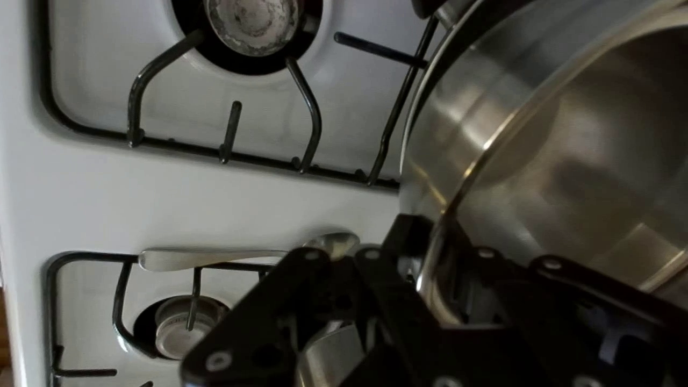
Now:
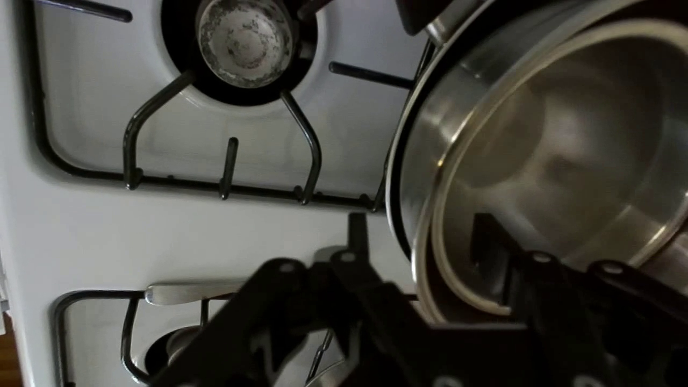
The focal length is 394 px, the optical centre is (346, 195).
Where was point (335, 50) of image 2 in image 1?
[339, 24]
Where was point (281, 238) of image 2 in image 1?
[277, 209]
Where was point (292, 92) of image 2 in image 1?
[298, 61]
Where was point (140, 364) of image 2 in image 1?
[129, 329]
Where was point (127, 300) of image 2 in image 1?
[120, 263]
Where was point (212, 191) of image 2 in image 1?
[211, 156]
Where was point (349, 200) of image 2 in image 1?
[344, 174]
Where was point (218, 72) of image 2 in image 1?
[224, 38]
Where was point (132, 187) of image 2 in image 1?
[134, 145]
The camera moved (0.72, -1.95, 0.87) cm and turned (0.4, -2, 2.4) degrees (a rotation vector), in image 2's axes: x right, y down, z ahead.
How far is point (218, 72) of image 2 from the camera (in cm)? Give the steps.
Match in image 1: (224, 38)
Lens distortion: small
With the camera's turn undone = (224, 38) rotated by (-0.4, 2, -2.4) degrees = (233, 48)
Disparity in y = 48 - 72 = -24 px
Pixels from centre = 48 - 195 = -147 px
Depth = (focal length * move down - pixels from centre * move ahead) / disparity = (394 * (-1.95) - (-147) * 0.87) / (-24) = (-768.3 - (-127.89)) / (-24) = -640.41 / (-24) = 26.7 cm
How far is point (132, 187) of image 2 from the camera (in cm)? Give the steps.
Match in image 1: (134, 145)
Lens distortion: small
With the camera's turn undone = (134, 145) rotated by (-0.4, 2, -2.4) degrees = (150, 157)
Disparity in y = 157 - 187 = -30 px
Pixels from centre = 157 - 195 = -38 px
Depth = (focal length * move down - pixels from centre * move ahead) / disparity = (394 * (-1.95) - (-38) * 0.87) / (-30) = (-768.3 - (-33.06)) / (-30) = -735.24 / (-30) = 24.5 cm
